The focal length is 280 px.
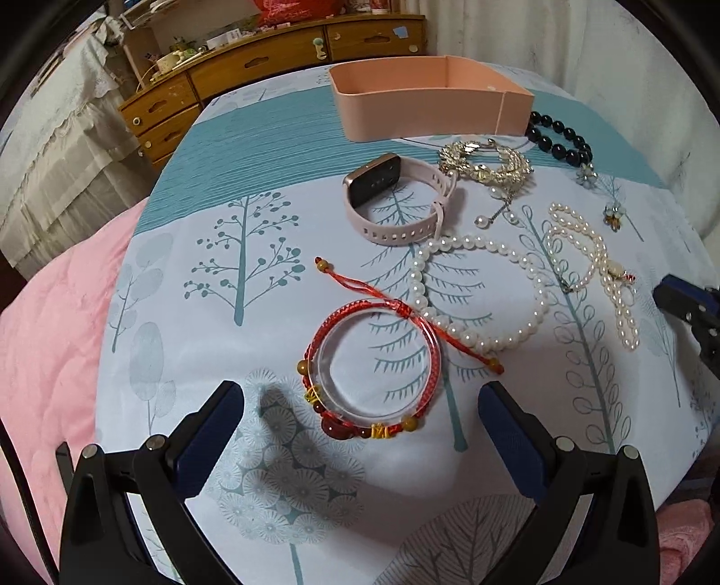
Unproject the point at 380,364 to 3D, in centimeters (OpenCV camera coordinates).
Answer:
(1.0, 2.7, 12.3)

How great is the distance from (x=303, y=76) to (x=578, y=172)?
16.26 inches

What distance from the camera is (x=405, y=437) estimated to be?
109 millimetres

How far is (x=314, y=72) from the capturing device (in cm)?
33.4

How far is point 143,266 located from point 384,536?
0.244 metres

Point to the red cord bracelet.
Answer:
[371, 367]

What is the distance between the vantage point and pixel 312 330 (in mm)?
135

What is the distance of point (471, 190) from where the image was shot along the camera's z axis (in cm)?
16.7

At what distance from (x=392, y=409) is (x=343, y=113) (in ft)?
0.699

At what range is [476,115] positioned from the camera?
184 millimetres

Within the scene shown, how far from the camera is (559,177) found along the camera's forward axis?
0.559 ft

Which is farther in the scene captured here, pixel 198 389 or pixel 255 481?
pixel 198 389

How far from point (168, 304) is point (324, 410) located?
128 millimetres

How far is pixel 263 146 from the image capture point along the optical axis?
0.730 ft

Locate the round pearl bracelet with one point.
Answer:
[477,292]

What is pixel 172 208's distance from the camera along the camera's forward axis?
0.662ft

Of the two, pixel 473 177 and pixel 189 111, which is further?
pixel 189 111

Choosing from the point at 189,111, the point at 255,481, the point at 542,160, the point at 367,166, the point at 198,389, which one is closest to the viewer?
the point at 255,481

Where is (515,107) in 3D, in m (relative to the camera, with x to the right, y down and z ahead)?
(0.141, -0.177, 0.171)
